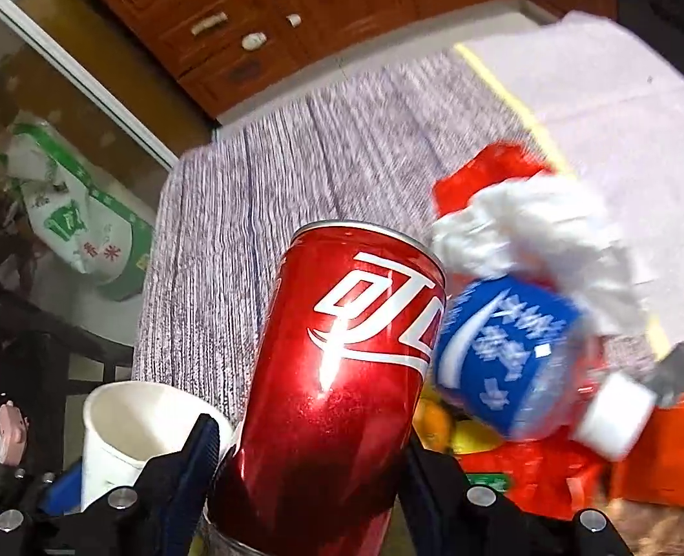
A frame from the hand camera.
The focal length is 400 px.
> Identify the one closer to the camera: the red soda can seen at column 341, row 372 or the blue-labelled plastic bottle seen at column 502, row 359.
Should be the red soda can.
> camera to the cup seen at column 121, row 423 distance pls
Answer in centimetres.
I'd estimate 15.4 centimetres.
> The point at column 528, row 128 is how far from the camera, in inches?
It's roughly 11.1 inches from the lens.
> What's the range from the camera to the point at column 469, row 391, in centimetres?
Depth: 14.6 centimetres.
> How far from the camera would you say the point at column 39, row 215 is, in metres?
Somewhere near 0.876 metres.
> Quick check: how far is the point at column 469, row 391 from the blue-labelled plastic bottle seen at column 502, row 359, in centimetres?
Just about 2.0 centimetres.
